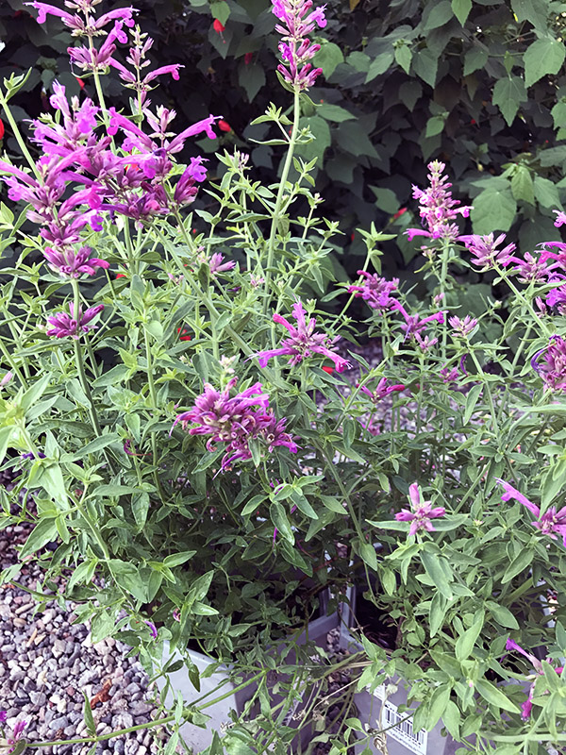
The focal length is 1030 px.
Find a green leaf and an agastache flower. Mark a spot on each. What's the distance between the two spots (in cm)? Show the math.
Green leaf: pixel (438, 571), depth ≈ 57.4 cm
Agastache flower: pixel (236, 421), depth ≈ 57.2 cm
Offset across the image ≈ 14.0 cm
Depth offset = 57.4 − 57.2 = 0.2 cm
Straight-line distance = √(offset across the image² + depth offset²) = √(14.0² + 0.2²) = 14.0 cm
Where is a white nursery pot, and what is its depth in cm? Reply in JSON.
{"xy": [238, 696], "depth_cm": 75.6}
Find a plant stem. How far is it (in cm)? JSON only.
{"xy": [280, 197], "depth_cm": 68.8}
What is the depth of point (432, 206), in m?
0.781
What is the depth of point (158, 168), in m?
0.576
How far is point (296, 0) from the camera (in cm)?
66.0
